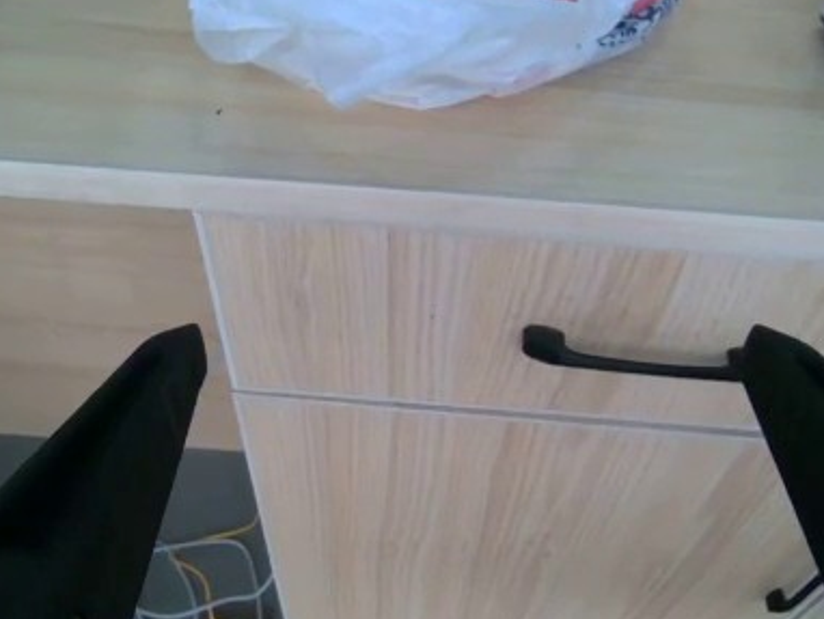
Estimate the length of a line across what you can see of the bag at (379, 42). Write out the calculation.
Actual size ~ 21.0 cm
Edge pixels: (199, 42), (641, 42)
Apparent size = 641 - 199 = 442 px
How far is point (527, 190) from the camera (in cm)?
29.5
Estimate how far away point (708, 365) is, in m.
0.362
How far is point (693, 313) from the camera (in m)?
0.338
